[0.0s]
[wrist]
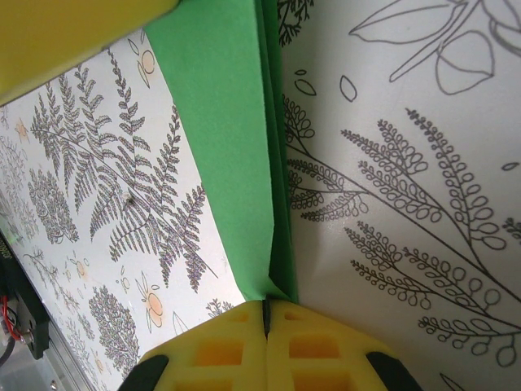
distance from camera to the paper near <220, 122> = 8.6 centimetres.
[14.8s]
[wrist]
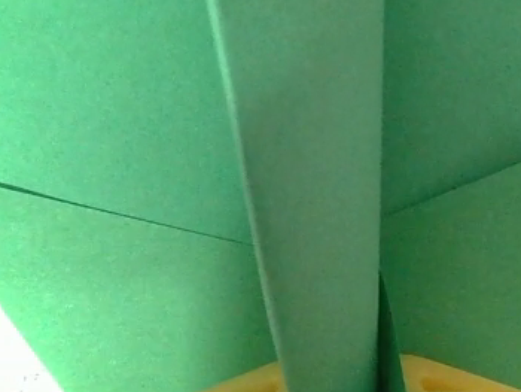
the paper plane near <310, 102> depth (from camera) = 5.1 centimetres.
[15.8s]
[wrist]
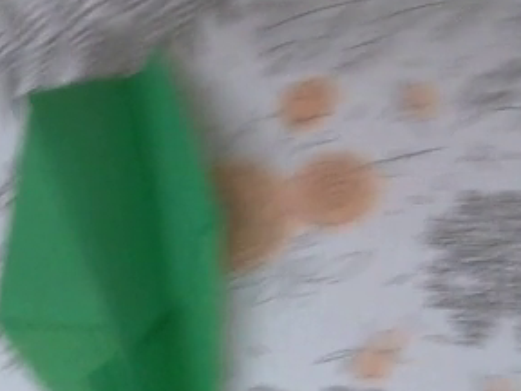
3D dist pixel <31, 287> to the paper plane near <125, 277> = 4.1 centimetres.
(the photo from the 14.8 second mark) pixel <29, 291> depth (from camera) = 9.4 centimetres.
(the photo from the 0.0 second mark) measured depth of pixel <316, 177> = 7.5 centimetres.
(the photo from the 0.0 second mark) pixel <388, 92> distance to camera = 6.1 centimetres.
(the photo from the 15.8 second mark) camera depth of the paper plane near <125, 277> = 26.8 centimetres.
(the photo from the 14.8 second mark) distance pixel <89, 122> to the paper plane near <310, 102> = 4.7 centimetres.
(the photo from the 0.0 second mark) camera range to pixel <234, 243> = 9.6 centimetres.
